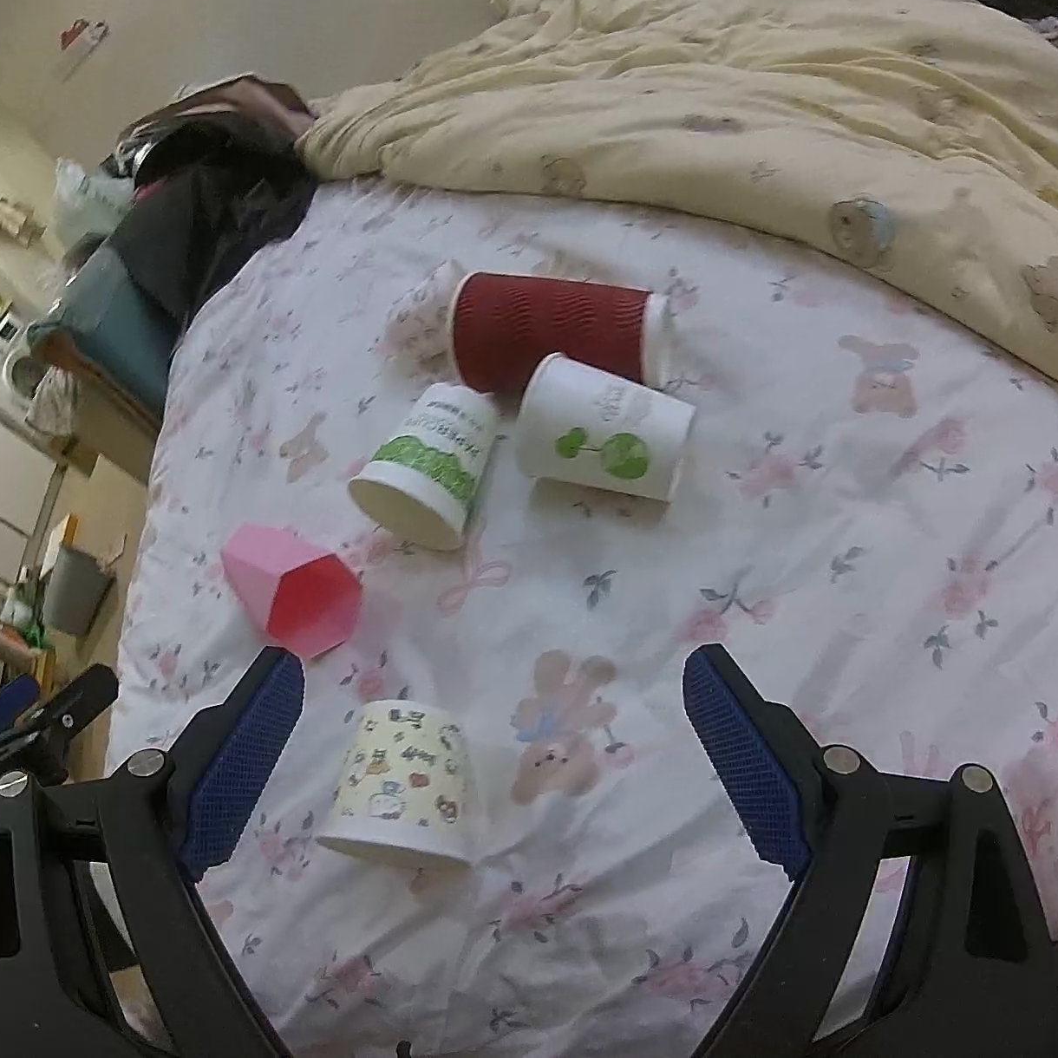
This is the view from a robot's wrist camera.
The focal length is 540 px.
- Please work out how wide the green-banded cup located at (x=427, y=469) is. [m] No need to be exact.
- about 0.06 m
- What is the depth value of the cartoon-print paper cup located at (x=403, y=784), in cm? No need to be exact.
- about 20 cm
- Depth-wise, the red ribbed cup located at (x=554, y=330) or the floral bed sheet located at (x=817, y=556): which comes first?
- the floral bed sheet
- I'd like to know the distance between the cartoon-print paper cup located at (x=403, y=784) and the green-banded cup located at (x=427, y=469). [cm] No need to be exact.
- about 16 cm
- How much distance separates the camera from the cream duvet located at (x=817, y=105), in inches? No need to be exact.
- about 12 in
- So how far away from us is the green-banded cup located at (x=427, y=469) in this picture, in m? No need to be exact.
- about 0.28 m
